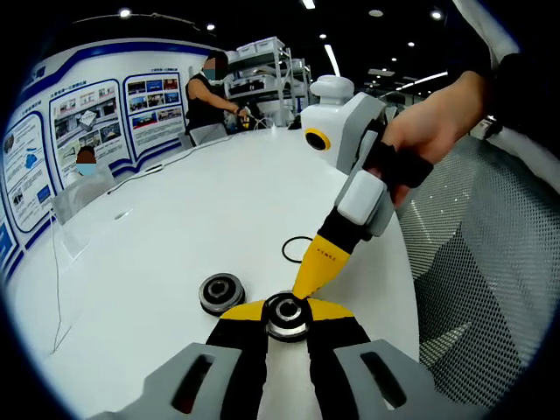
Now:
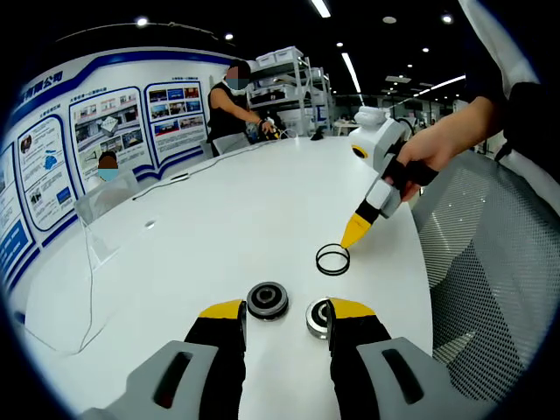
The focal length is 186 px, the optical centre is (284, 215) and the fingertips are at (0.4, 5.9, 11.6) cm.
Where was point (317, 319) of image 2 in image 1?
[275, 316]
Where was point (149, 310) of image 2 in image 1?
[113, 305]
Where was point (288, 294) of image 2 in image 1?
[245, 287]
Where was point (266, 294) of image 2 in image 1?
[219, 287]
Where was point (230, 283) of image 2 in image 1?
[196, 275]
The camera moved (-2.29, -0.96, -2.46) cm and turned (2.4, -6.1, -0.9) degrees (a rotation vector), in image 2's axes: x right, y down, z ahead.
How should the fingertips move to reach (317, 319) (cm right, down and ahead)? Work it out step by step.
Match in image 1: (275, 316)
Lens distortion: too large to triangulate
Depth ~ 14.5 cm
Right of the camera ~ 2.9 cm
Down from the camera ~ 9.2 cm
Offset = (right, down, depth) - fingertips = (2.9, 9.2, 14.5) - (0.4, 5.9, 11.6) = (2.5, 3.3, 2.9) cm
Between the fingers? no
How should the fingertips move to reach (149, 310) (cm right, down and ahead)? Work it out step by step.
Match in image 1: (113, 305)
Lens distortion: too large to triangulate
Depth ~ 17.6 cm
Right of the camera ~ -18.2 cm
Down from the camera ~ 12.7 cm
Offset = (right, down, depth) - fingertips = (-18.2, 12.7, 17.6) - (0.4, 5.9, 11.6) = (-18.6, 6.8, 6.0) cm
Between the fingers? no
